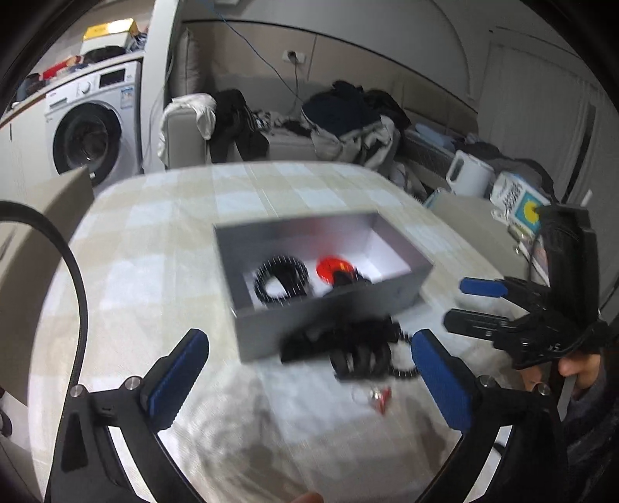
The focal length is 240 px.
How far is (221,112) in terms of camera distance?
0.972 m

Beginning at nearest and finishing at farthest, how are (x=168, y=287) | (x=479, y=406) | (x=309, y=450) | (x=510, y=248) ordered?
(x=479, y=406), (x=309, y=450), (x=168, y=287), (x=510, y=248)

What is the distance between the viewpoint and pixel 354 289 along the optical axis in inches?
6.50

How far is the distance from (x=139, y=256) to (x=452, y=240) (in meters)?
0.505

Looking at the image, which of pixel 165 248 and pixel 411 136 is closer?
pixel 165 248

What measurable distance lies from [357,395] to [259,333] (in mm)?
93

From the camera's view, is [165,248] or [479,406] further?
[165,248]

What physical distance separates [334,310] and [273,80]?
1689 mm

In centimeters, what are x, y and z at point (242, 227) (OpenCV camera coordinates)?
(-5.9, -3.3, 20.4)

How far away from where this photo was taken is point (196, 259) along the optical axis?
9.77 inches

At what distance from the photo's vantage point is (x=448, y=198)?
1.484 feet

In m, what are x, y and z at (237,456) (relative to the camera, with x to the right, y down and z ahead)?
(-0.048, 0.128, 0.114)

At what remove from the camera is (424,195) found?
5.791 feet

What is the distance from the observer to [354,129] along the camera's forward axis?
1169 millimetres

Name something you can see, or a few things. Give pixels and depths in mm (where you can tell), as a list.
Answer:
- black bead bracelet (281, 279)
- washing machine (93, 132)
- white kettle (468, 178): 788 mm
- grey open box (329, 313): 172 mm
- red badge (335, 269)

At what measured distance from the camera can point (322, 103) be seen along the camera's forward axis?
117.1 cm

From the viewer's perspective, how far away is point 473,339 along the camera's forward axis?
22.1cm

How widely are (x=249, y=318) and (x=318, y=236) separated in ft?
0.459
